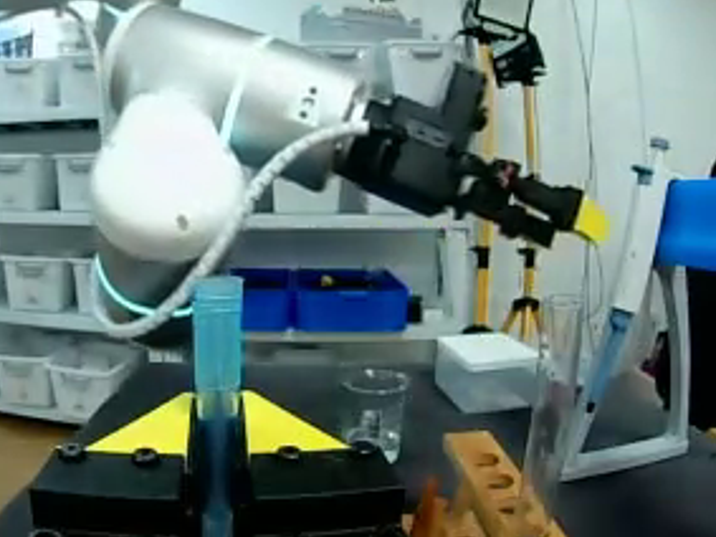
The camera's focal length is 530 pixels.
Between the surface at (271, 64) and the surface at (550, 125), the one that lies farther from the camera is the surface at (550, 125).
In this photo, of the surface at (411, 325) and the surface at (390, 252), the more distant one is the surface at (390, 252).
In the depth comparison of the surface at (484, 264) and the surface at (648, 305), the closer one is the surface at (484, 264).
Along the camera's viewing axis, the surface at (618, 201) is 8.6 ft out.
